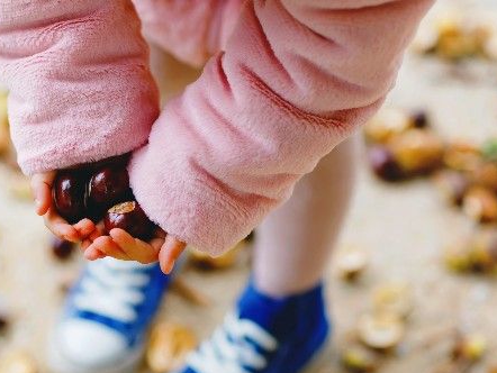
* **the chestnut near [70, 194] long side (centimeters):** 3.5
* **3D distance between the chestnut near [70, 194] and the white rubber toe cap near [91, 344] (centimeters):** 27.3
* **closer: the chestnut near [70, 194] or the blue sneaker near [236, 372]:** chestnut
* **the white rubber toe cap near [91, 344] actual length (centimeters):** 6.6
